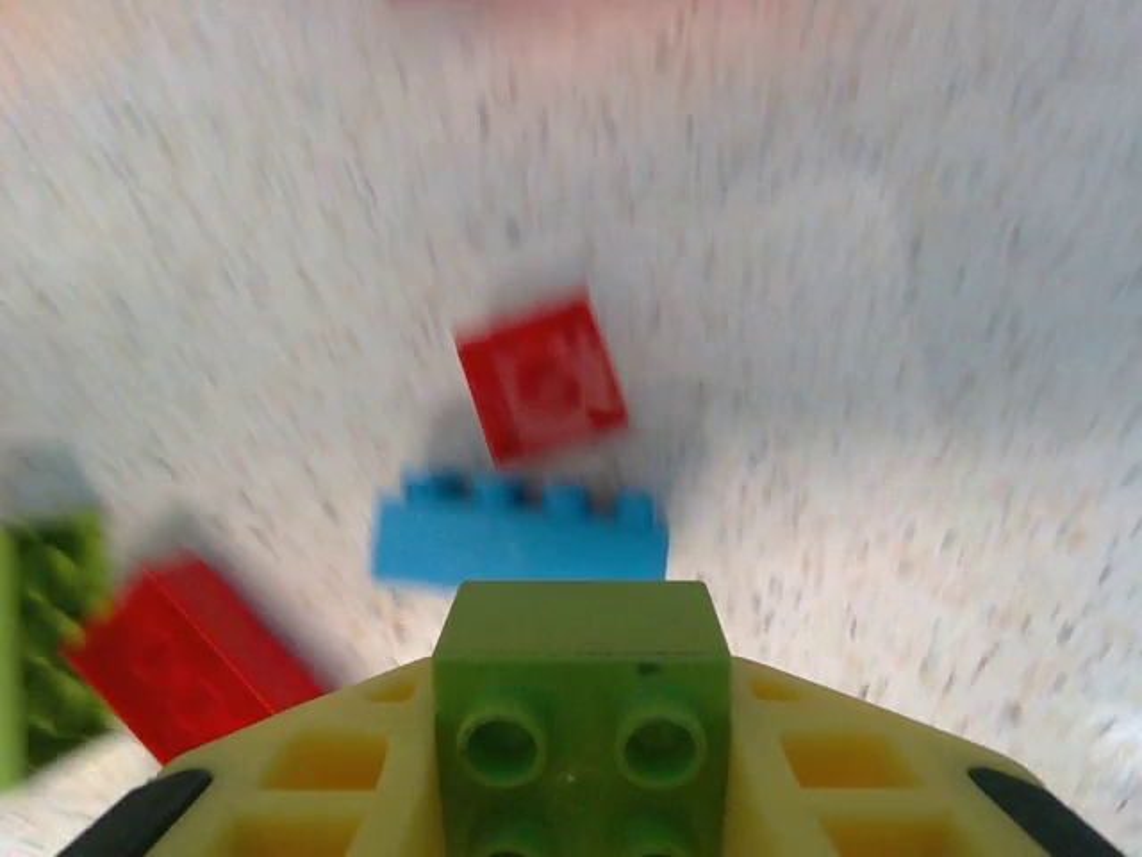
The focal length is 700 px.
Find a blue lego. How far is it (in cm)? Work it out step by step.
Position in the image: (457, 527)
Edge pixels: (377, 530), (666, 530)
Span in pixels = 666 - 377 = 289 px
Actual span: about 6.2 cm
Depth = focal length * actual span / span in pixels = 700 * 6.2 / 289 = 15.0 cm
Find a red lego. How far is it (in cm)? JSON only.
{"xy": [184, 661], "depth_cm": 16.6}
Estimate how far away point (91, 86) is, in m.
0.191
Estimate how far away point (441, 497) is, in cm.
15.2
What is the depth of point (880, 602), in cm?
17.0
